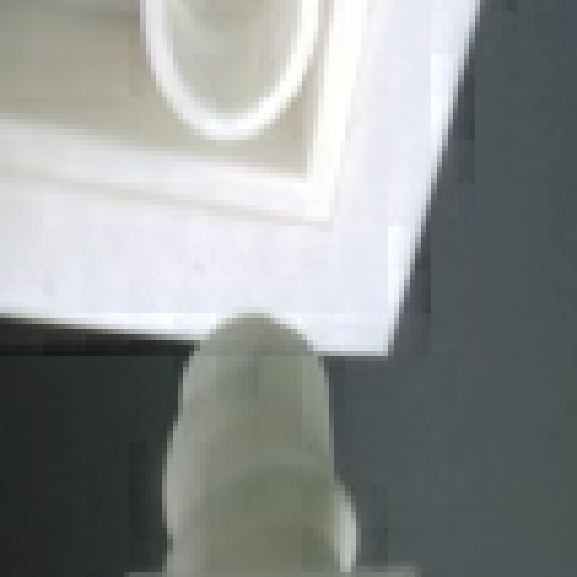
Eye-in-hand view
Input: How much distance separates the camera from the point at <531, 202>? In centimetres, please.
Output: Roughly 22.6 centimetres.
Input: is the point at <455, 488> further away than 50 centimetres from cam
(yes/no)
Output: No.
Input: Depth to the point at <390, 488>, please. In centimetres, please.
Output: The point at <390, 488> sits about 25.9 centimetres away.
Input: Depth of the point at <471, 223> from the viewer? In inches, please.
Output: 8.9 inches or so.
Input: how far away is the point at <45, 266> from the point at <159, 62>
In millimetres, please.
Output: Close to 36 millimetres.
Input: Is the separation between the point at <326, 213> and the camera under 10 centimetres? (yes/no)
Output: No.
